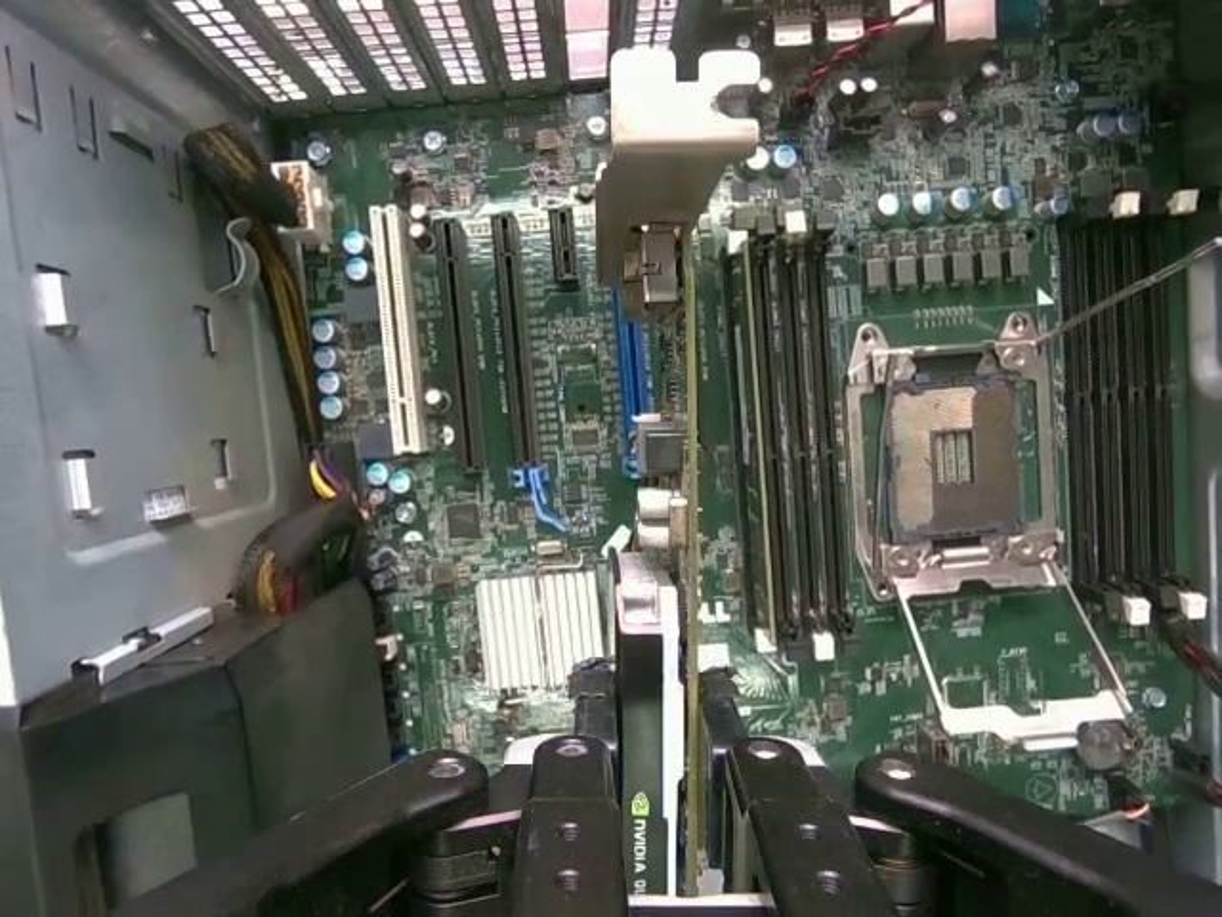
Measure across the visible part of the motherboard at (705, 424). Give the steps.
Real size ≈ 32.0 cm
Edges: (326, 440), (1183, 404)
Size in the image = √((1183 - 326)² + (440 - 404)²) = 858 px
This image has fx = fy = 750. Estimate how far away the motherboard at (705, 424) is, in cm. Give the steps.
Distance from the camera = focal length · real size / size in the image = 750 · 32.0 / 858 = 28.0 cm
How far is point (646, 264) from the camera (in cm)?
13.7
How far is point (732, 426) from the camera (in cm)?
27.7
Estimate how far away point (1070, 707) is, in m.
0.240
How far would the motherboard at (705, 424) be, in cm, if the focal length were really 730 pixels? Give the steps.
Distance from the camera = focal length · real size / size in the image = 730 · 32.0 / 858 = 27.2 cm
